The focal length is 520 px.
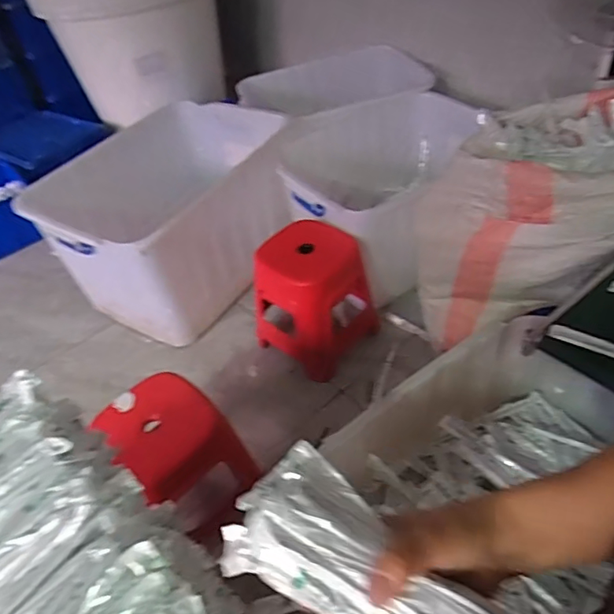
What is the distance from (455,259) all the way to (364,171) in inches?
26.03

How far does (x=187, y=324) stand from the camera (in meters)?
1.592

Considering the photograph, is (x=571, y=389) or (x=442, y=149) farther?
(x=442, y=149)

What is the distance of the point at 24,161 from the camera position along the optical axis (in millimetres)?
2195

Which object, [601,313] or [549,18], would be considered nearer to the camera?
[601,313]

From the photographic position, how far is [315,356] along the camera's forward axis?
1478 millimetres

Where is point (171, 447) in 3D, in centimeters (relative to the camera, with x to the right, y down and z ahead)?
(-28.1, 29.3, 109.3)

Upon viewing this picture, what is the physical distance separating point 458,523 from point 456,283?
1.098m

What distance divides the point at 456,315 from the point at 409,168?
27.61 inches

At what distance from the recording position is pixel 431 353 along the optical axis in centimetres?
152.3

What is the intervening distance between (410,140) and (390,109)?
0.431ft

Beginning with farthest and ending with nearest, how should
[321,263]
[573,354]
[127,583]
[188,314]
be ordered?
[188,314], [321,263], [573,354], [127,583]

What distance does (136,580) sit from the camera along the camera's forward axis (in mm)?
447

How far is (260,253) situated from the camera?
137.2 cm

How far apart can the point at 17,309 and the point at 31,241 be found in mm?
340

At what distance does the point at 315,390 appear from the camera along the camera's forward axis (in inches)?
58.90

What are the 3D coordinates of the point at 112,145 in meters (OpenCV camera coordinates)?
(-0.603, -0.503, 1.609)

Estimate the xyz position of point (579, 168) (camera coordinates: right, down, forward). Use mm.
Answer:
(555, -281, 1046)

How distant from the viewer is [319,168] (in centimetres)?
171.9

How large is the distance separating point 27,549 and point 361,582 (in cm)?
36.2

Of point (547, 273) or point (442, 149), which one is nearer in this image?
point (547, 273)

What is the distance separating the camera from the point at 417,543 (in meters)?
0.300

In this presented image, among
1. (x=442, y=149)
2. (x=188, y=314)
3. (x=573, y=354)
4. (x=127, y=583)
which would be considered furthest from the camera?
(x=442, y=149)
